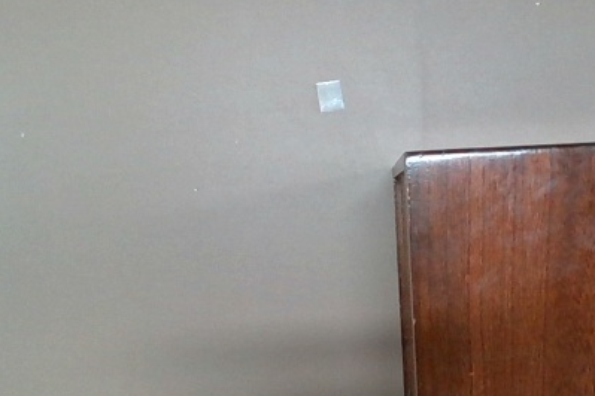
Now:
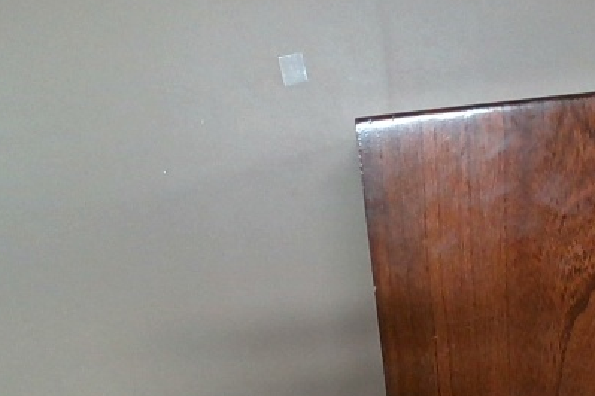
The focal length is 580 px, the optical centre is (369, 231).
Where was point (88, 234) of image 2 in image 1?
[114, 247]
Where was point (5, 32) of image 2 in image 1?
[48, 42]
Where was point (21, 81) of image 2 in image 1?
[60, 91]
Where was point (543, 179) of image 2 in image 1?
[587, 223]
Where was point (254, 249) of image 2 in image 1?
[279, 271]
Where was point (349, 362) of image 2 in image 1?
[367, 391]
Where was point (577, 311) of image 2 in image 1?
out of view
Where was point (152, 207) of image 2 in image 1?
[180, 224]
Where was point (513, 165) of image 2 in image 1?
[558, 208]
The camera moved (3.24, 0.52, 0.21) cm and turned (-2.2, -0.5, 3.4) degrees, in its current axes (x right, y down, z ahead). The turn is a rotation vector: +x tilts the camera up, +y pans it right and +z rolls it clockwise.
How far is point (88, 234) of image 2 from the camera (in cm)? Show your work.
Match in image 1: (114, 247)
Lens distortion: small
Corrected for the turn = (114, 247) rotated by (2.2, 0.5, -3.4) degrees = (121, 240)
Parallax in x = 121 - 88 = 33 px
Pixels from centre = 121 - 369 = -248 px
Depth = (focal length × move right - pixels from centre × move ahead) / parallax = (580 × 3.24 - (-248) × 0.21) / 33 = (1879.2 - (-52.08)) / 33 = 1931.28 / 33 = 58.5 cm
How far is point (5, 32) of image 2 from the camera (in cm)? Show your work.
Match in image 1: (48, 42)
Lens distortion: small
Corrected for the turn = (48, 42) rotated by (2.2, 0.5, -3.4) degrees = (39, 38)
Parallax in x = 39 - 5 = 34 px
Pixels from centre = 39 - 369 = -330 px
Depth = (focal length × move right - pixels from centre × move ahead) / parallax = (580 × 3.24 - (-330) × 0.21) / 34 = (1879.2 - (-69.3)) / 34 = 1948.5 / 34 = 57.3 cm
